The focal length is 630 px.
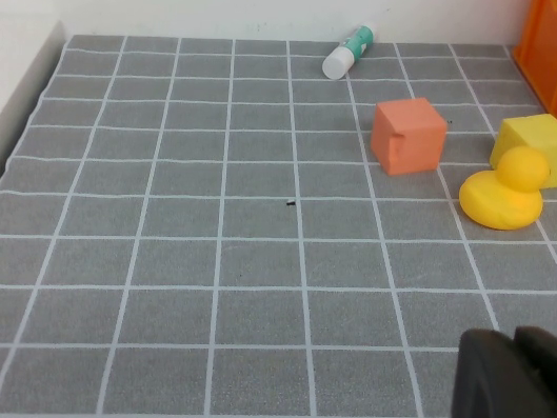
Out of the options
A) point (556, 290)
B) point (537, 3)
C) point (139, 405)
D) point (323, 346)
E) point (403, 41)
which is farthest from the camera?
point (403, 41)

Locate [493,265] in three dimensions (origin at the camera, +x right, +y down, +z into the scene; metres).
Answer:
(0.123, 0.033, 0.370)

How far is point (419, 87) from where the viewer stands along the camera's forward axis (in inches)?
20.84

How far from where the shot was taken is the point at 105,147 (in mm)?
447

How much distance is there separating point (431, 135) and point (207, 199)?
15.1cm

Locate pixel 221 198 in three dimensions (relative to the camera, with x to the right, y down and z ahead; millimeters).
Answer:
(-37, -7, 408)

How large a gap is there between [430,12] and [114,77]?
0.926ft

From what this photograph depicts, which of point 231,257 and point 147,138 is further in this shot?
point 147,138

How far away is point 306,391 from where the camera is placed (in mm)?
300

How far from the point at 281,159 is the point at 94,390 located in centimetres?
21.0

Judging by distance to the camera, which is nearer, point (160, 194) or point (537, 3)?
point (160, 194)

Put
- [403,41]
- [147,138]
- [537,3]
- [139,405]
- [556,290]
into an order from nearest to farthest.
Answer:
[139,405], [556,290], [147,138], [537,3], [403,41]

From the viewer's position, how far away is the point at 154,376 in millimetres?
303

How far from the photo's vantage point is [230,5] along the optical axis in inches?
22.32

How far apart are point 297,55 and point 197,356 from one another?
33.4 centimetres

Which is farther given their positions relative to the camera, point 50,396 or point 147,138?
point 147,138

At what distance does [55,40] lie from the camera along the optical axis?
55.5 centimetres

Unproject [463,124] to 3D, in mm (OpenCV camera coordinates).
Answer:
(139, -64, 487)

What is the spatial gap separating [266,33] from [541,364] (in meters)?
0.524

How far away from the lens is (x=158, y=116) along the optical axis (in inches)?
18.94

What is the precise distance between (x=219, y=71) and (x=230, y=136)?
0.100 metres

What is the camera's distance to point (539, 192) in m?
0.397

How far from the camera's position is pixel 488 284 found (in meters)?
0.359
